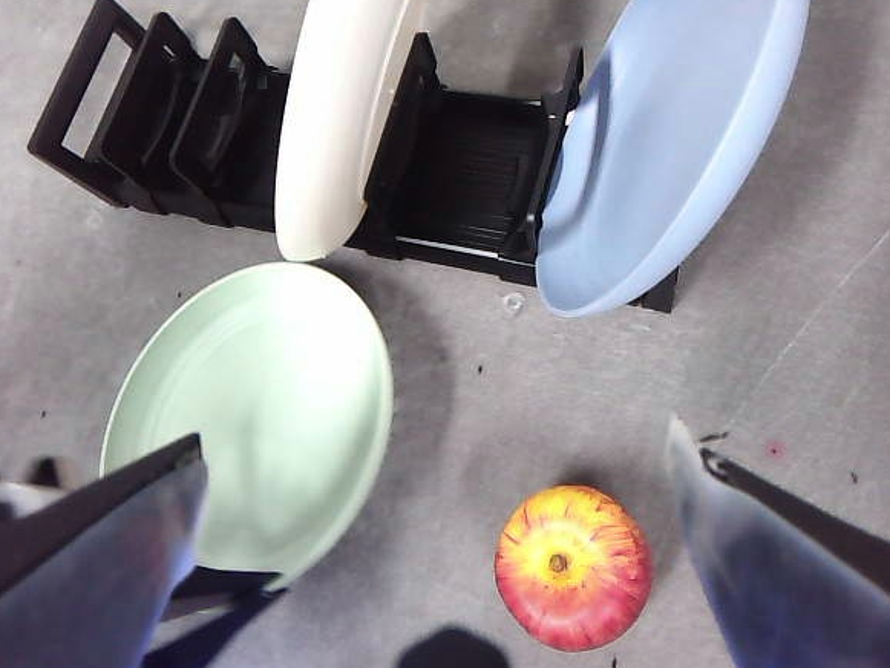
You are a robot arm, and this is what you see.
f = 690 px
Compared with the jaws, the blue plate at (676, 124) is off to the right.
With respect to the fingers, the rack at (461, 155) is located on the right.
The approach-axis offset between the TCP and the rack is 33 centimeters.
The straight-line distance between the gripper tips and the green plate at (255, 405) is 32 centimeters.
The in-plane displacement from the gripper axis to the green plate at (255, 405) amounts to 12 centimeters left and 13 centimeters down.
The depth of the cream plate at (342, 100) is 28 centimeters.
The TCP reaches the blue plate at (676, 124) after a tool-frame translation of 11 centimeters right, 4 centimeters up and 21 centimeters forward.
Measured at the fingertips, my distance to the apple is 20 centimeters.
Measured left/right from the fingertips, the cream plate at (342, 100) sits 4 centimeters left.
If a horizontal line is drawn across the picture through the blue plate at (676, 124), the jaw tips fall below it.
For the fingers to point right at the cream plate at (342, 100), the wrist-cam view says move up.
